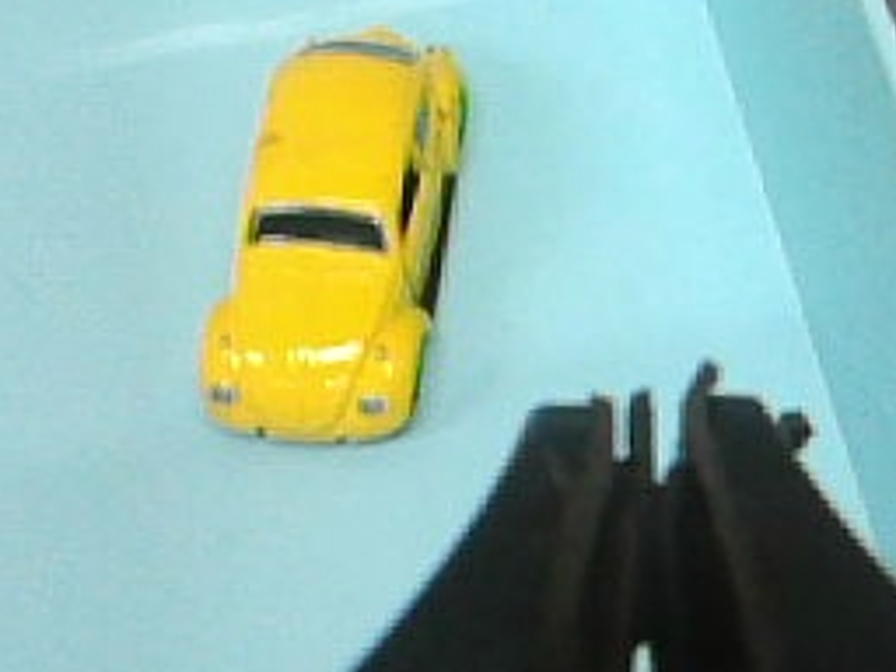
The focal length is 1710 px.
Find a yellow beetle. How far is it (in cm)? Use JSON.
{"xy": [316, 330], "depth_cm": 36.0}
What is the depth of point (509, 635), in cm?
8.6
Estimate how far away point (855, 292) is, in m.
0.35
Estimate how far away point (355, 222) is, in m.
0.36
